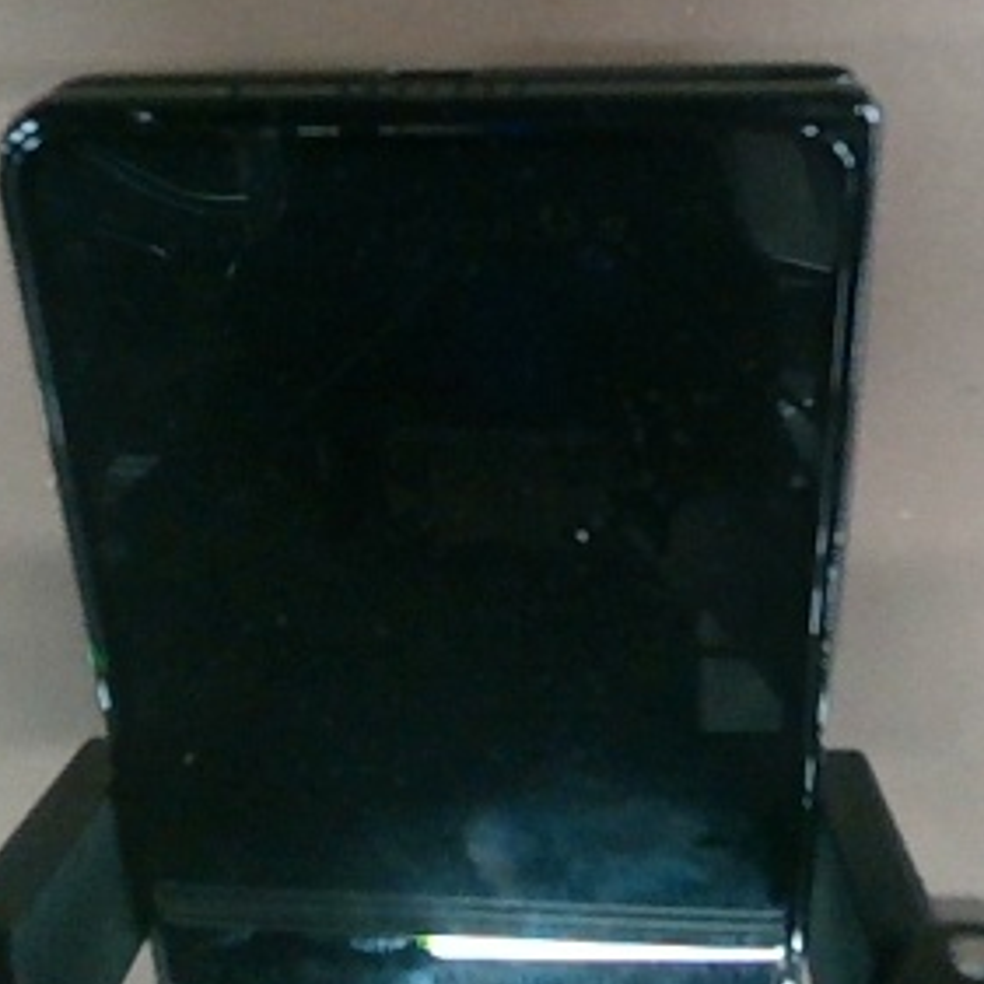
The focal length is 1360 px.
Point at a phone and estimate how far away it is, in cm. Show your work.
Location: (446, 379)
Opposite edges: (85, 604), (835, 604)
Size in the image = 835 − 85 = 750 px
Actual size ≈ 7.1 cm
Depth = focal length × actual size / size in the image = 1360 × 7.1 / 750 = 12.9 cm
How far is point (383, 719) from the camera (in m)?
0.132
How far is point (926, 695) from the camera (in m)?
0.182
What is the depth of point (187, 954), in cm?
14.4
